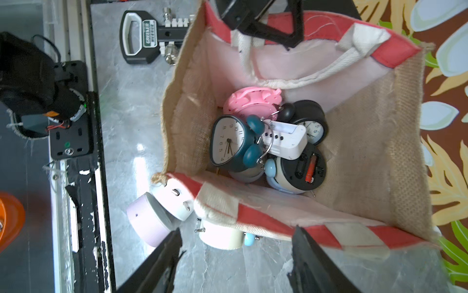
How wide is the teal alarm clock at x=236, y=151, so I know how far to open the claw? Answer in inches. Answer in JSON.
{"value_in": 3.4}
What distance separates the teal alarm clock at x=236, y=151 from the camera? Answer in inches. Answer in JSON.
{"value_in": 10.0}
